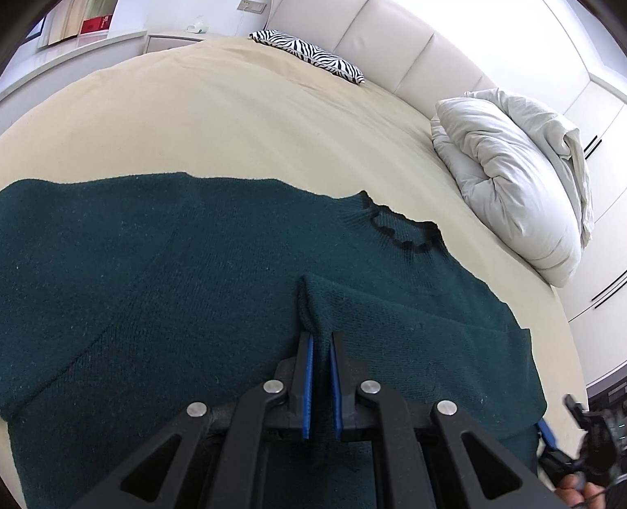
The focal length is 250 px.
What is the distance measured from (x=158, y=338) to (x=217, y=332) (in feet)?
0.088

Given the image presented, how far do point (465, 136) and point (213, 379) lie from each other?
2.401ft

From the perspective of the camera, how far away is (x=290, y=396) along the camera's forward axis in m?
0.071

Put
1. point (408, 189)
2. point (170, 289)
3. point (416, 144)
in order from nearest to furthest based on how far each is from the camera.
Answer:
point (170, 289)
point (408, 189)
point (416, 144)

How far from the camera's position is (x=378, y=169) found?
0.318 meters

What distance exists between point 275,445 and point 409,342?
10.2cm

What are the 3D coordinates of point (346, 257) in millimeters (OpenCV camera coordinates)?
(23, 2, 173)

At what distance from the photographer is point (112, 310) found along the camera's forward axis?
0.077m

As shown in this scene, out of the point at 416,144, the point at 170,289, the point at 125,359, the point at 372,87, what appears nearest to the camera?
the point at 125,359

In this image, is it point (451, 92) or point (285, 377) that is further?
point (451, 92)

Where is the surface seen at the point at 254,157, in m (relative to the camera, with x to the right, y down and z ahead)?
(-0.051, -0.084, 0.201)

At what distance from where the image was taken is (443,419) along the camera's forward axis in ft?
0.175

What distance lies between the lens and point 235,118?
9.11 inches

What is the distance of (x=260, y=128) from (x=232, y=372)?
0.237 meters

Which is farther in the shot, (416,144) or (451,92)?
(451,92)

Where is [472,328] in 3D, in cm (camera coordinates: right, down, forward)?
(14.6, 6.6, 18.8)

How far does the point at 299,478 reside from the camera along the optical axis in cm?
7.1

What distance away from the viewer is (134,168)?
0.438 feet

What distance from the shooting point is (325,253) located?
0.535 feet

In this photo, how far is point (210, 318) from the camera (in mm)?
101

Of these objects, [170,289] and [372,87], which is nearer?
[170,289]

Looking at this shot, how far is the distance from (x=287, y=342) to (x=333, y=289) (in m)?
0.041

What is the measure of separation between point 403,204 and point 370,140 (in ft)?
0.548
